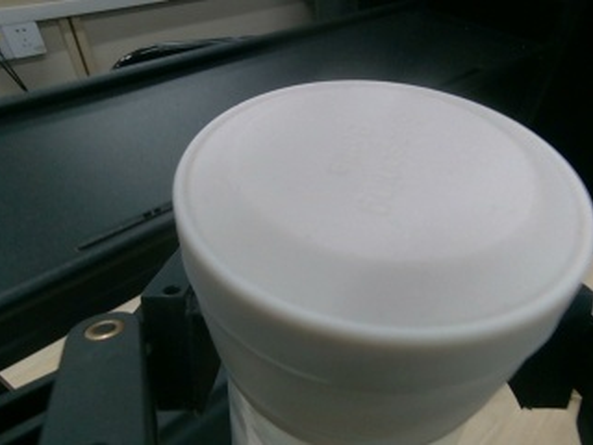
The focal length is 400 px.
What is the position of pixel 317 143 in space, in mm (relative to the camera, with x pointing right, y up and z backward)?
(4, 14, -73)

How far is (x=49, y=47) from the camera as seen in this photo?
117.1 centimetres

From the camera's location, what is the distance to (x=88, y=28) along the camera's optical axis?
1.21 m

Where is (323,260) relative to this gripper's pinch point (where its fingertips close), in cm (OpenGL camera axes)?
(-1.0, 0.2, 5.8)

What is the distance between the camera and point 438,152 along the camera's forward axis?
71 mm

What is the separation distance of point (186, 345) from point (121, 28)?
1439 mm

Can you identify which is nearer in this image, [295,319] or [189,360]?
[295,319]

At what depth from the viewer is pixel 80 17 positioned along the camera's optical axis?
3.873 feet

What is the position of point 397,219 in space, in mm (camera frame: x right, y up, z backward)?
(15, 0, -60)

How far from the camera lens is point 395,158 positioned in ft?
0.23

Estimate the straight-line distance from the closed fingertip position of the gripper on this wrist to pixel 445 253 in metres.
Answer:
0.06

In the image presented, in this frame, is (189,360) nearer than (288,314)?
No

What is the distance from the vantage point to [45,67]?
119.3cm

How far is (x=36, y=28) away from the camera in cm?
111.7

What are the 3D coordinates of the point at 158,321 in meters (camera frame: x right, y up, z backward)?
(-0.026, -0.018, -0.076)

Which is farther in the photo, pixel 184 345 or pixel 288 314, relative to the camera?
pixel 184 345

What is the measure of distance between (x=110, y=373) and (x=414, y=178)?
0.06m

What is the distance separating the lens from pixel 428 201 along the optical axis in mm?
63

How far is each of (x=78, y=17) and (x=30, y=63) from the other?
191mm

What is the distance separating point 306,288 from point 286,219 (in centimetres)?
1.2

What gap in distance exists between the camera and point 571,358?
73mm
